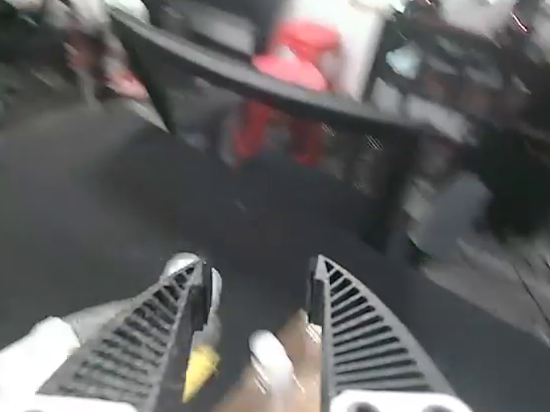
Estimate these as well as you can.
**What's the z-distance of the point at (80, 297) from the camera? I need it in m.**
0.451 metres.

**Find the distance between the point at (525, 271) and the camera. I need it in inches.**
56.8 inches.

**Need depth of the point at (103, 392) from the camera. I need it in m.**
0.080 metres.

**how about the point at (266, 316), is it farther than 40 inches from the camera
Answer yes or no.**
No.

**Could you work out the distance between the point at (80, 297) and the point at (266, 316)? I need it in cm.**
18.8 centimetres.

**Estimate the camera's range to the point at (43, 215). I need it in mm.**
525 millimetres.

